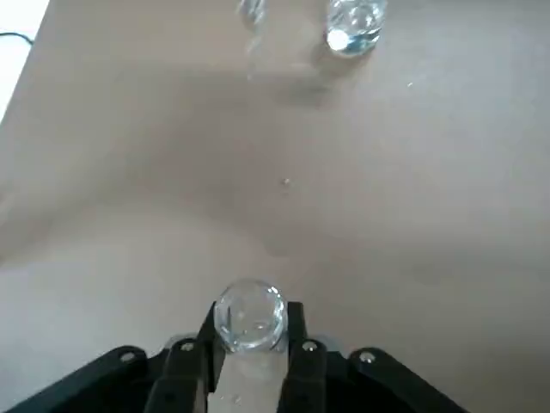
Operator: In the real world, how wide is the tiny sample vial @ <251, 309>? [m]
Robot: about 0.029m
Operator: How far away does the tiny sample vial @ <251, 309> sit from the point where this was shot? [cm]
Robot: about 13.2cm
